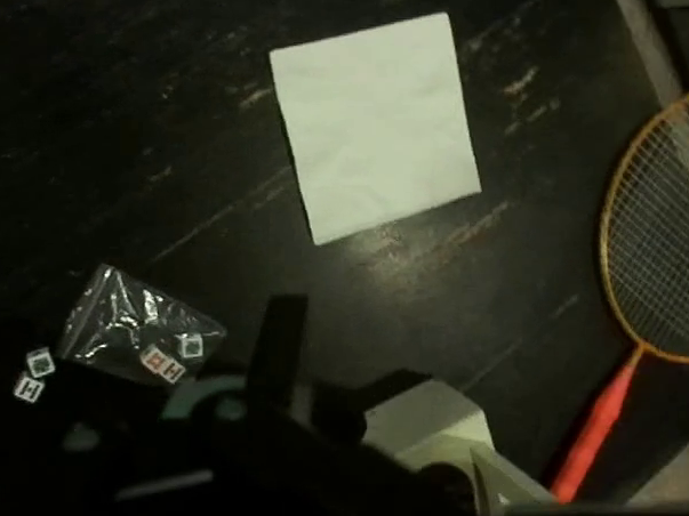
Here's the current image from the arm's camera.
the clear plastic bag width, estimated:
0.072 metres
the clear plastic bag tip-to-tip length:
0.111 metres
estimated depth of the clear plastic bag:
0.655 metres
